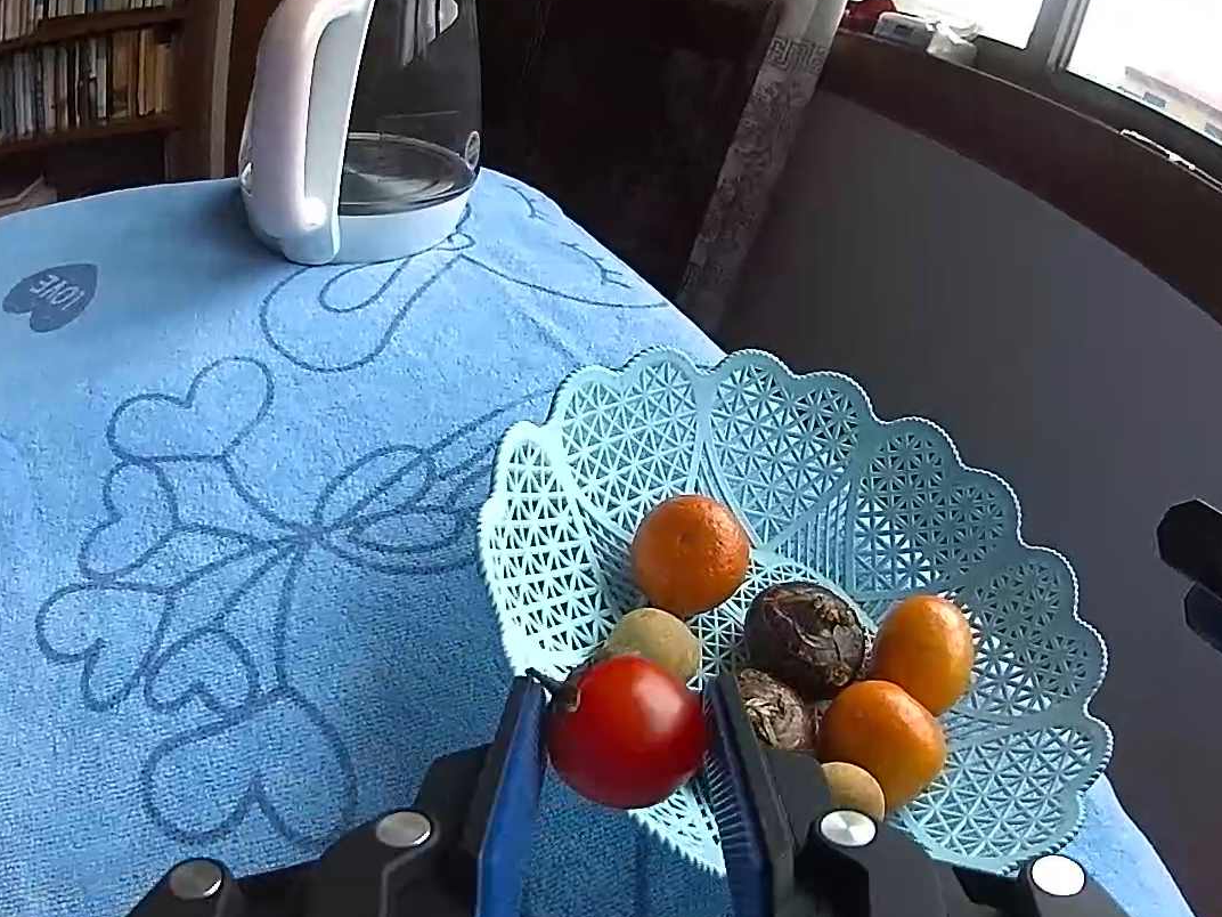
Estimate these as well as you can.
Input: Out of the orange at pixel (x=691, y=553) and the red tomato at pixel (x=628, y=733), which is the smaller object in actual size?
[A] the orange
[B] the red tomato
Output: [B]
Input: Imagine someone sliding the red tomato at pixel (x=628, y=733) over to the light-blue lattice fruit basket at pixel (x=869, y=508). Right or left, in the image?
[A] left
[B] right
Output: [B]
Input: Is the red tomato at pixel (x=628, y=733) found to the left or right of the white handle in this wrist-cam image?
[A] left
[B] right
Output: [B]
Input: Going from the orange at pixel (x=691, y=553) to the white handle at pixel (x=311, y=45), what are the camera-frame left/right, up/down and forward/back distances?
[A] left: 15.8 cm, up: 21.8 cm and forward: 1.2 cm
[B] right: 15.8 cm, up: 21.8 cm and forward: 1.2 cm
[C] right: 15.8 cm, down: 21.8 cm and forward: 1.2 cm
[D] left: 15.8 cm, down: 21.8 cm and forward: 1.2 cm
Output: [A]
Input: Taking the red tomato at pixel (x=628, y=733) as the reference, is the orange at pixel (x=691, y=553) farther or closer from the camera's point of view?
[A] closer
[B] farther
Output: [B]
